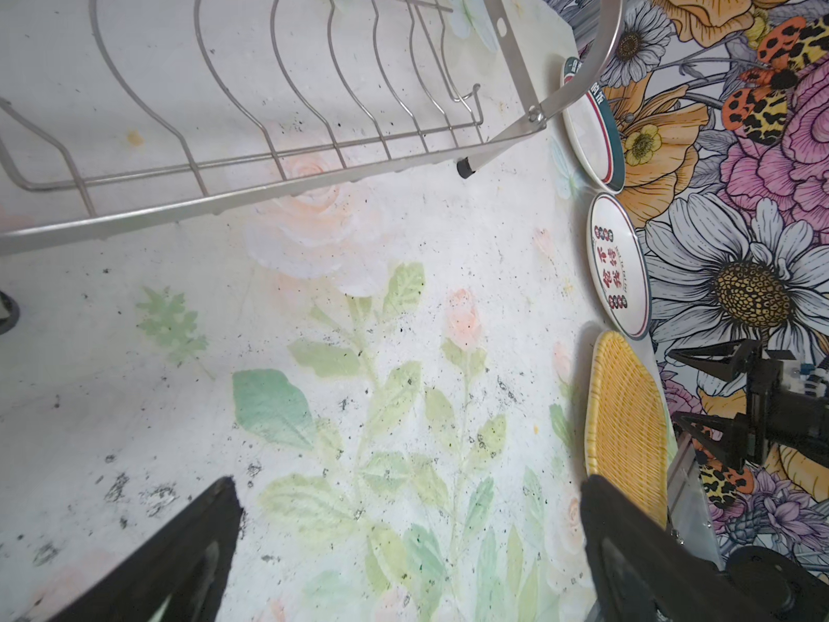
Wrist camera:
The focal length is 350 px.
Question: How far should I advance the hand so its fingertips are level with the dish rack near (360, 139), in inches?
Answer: 8.3 in

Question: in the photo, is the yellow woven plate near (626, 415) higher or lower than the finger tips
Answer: Higher

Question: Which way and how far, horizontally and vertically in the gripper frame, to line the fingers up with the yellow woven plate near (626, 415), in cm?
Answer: 26.3 cm to the right; 22.5 cm down

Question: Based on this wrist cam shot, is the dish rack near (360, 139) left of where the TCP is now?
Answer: Yes

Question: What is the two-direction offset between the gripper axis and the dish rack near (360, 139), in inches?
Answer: 1.5 in to the left; 2.8 in up

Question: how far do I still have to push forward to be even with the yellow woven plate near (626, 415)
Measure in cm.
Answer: 26.2 cm

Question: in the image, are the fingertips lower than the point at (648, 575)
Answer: No

